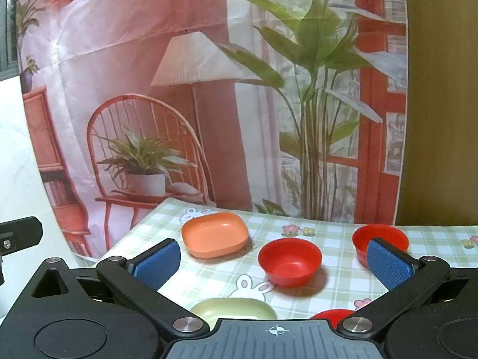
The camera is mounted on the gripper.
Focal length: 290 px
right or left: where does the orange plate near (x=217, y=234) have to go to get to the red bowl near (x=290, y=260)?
Right.
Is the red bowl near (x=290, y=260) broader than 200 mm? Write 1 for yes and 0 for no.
0
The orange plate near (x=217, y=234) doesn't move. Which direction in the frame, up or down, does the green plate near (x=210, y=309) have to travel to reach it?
Up.
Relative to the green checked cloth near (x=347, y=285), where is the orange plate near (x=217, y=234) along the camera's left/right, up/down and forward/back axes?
Left: 269 mm, up: 65 mm and forward: 158 mm.
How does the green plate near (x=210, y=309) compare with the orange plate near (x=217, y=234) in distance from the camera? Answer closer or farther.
Closer.
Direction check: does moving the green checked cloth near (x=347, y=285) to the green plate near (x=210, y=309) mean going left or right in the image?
Left.
